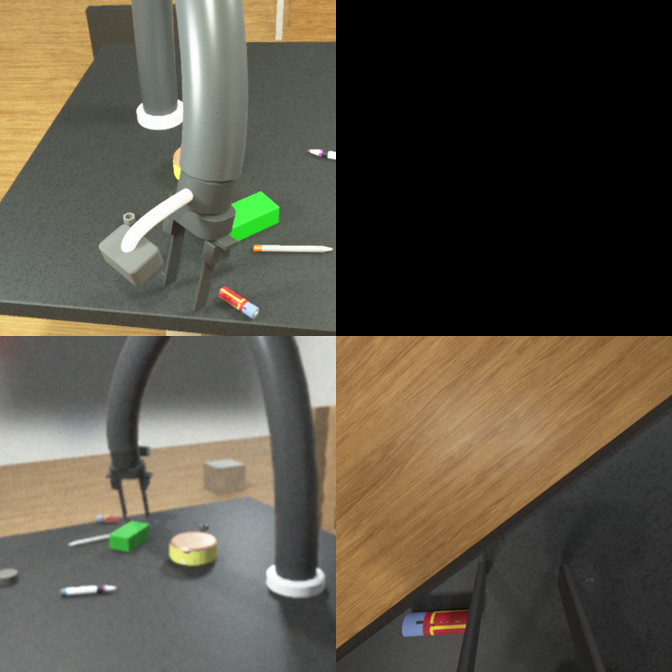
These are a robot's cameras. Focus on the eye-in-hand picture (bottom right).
How far apart are the battery seen at (435,623) and the point at (419,524) in real space, point to point? 87.6 centimeters
Give me the range from the camera to the battery seen at (435,623). 12.9 centimeters
What distance is there between the point at (548,445) and the point at (590,338)? 44.7 centimeters
How far is the point at (419,524) from me, looking through this camera? 92.9 centimeters
please estimate depth for the point at (341,546) 94.6 centimeters
Which lies at the greater depth: the point at (590,338) or the point at (625,468)? the point at (590,338)
Quick one: depth of the point at (406,423)? 84.2 centimeters
Calculate the distance from the point at (625,468) to the point at (341,546). 121.9 centimeters
